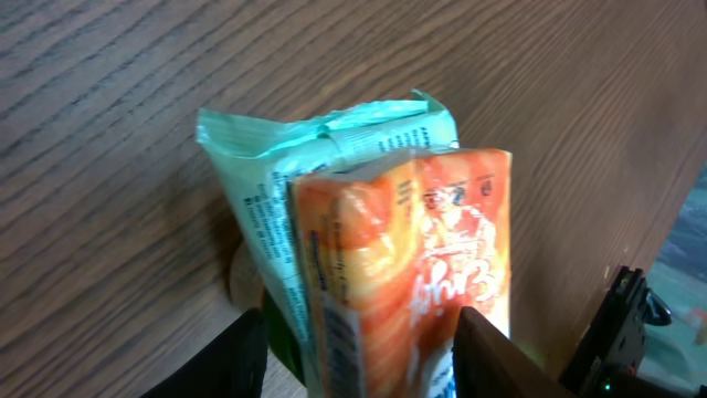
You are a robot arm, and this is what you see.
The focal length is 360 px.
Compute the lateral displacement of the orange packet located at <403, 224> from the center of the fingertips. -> 1.2 centimetres to the right, approximately.
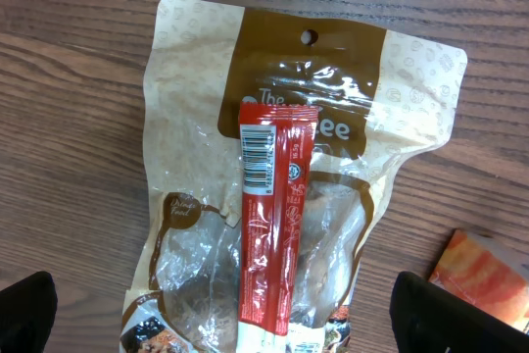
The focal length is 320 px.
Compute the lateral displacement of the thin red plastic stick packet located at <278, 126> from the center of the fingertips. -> 2.7 centimetres to the right, approximately.
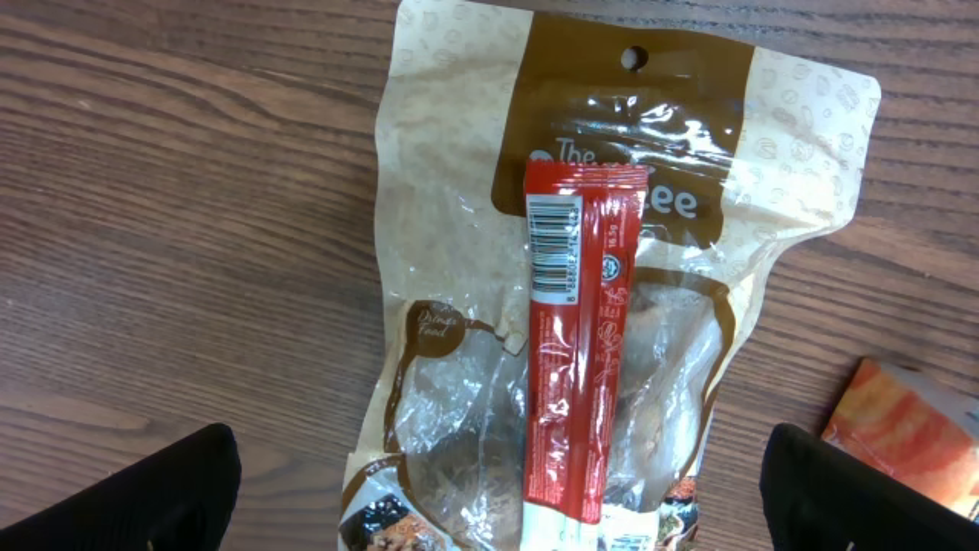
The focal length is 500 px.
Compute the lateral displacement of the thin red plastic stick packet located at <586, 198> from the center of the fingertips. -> 2.7 centimetres to the right, approximately.
